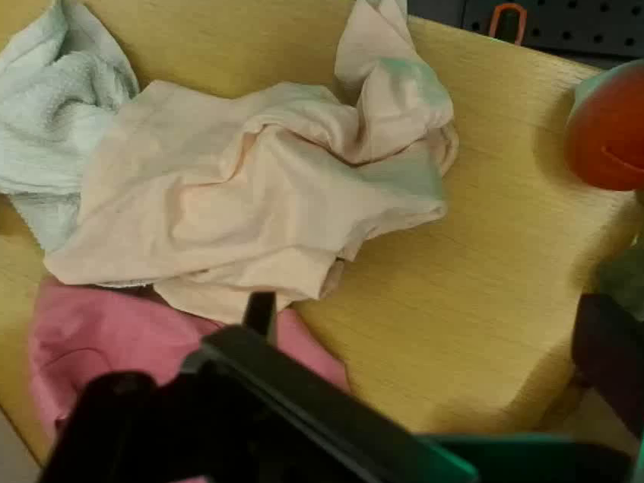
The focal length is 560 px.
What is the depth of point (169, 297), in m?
0.431
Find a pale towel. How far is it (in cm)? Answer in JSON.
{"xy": [39, 125], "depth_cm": 41.5}
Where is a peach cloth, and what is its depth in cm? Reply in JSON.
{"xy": [266, 185], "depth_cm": 36.6}
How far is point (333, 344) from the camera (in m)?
0.438
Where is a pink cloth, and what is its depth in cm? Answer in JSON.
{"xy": [131, 331], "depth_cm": 44.9}
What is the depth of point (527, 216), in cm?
40.0
